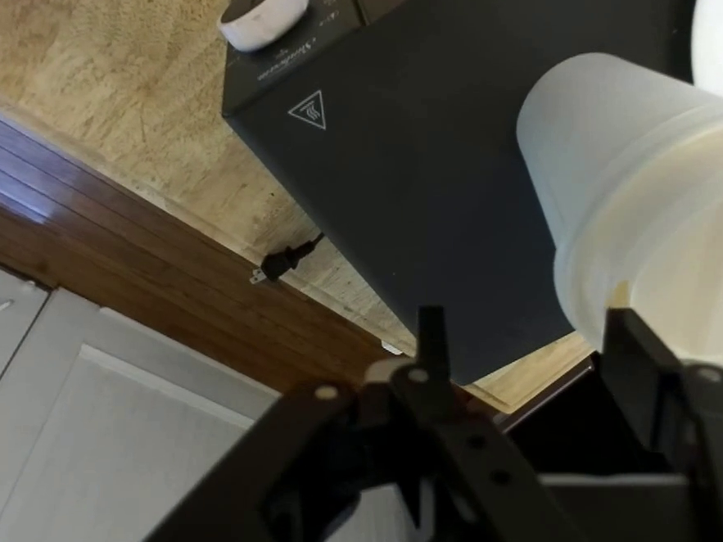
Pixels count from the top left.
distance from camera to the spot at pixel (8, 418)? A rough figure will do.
about 4 ft

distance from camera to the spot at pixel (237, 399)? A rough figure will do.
about 6 ft

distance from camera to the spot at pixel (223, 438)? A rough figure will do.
about 5 ft

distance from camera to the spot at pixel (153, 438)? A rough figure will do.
about 5 ft

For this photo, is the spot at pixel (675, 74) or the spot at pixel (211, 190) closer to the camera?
the spot at pixel (675, 74)

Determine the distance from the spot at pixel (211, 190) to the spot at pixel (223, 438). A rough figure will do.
about 4 ft

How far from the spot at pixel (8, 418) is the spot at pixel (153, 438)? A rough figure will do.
about 1 ft

